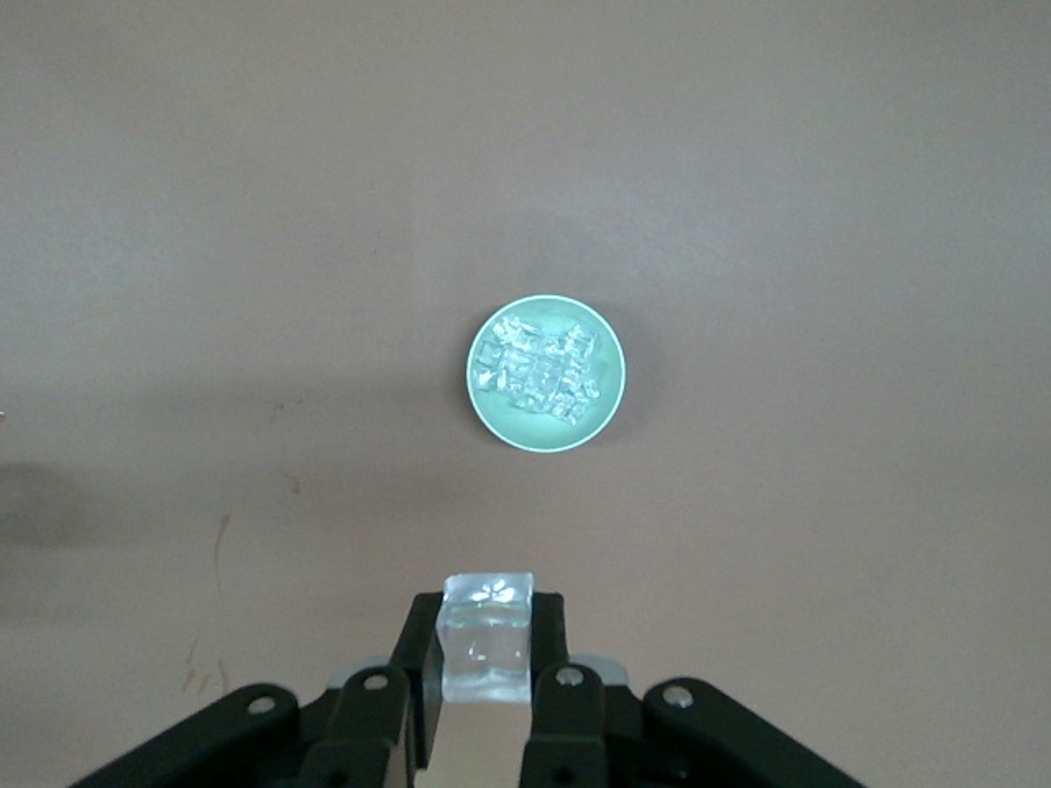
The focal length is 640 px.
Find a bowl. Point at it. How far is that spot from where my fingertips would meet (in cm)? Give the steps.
Where the fingertips would meet: pixel (487, 627), depth ≈ 16.4 cm
Bowl: pixel (610, 409), depth ≈ 55.6 cm
Ahead = object depth − fingertip depth = 55.6 − 16.4 = 39.2 cm
Right of the fingertips ≈ 8.1 cm
Down from the fingertips ≈ -4.8 cm
Straight-line distance = √(ahead² + right² + down²) = √(39.2² + 8.1² + (-4.8)²) = 40.3 cm
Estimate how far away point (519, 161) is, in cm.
56.4
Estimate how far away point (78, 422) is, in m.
0.593
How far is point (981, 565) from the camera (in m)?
0.630
